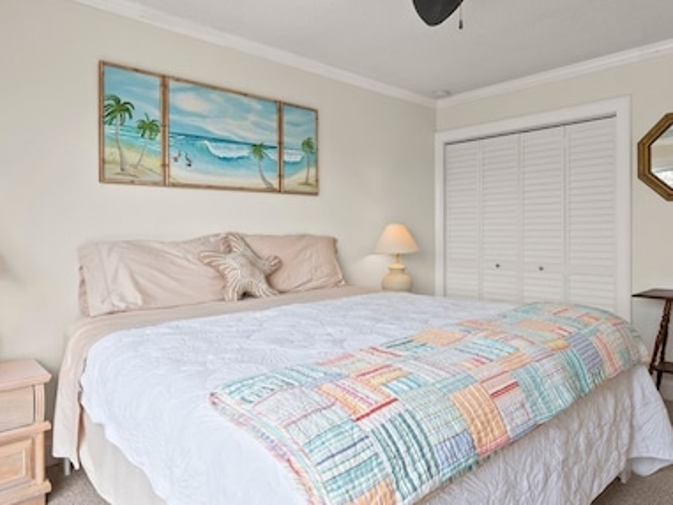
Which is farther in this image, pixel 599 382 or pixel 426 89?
pixel 426 89

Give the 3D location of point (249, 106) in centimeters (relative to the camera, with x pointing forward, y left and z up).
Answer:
(323, 56, 96)

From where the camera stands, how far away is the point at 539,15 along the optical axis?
2780 mm

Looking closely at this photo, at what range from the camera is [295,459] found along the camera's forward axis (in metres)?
0.96

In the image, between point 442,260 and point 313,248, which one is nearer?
point 313,248

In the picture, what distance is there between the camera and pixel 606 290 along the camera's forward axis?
3548mm

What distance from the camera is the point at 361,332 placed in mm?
1907

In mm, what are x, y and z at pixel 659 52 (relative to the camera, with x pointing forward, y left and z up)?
(3228, -2170, 1343)

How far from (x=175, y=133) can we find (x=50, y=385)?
1.51m

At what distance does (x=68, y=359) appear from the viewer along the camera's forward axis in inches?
81.3

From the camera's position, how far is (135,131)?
9.00 feet

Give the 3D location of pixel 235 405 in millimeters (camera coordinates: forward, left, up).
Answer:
(1132, 232, -355)

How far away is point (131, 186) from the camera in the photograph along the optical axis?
2735 mm

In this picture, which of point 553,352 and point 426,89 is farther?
point 426,89

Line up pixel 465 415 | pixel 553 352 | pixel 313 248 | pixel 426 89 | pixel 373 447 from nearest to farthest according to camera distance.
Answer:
pixel 373 447 → pixel 465 415 → pixel 553 352 → pixel 313 248 → pixel 426 89

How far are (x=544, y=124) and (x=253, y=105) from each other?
2.26m

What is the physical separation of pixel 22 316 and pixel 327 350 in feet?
5.41

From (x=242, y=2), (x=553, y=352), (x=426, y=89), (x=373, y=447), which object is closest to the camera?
(x=373, y=447)

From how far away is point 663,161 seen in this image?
3.23 metres

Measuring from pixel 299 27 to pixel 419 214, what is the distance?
204 cm

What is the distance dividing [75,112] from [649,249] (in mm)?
3649

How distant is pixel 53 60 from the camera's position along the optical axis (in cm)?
248

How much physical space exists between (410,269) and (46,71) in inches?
119
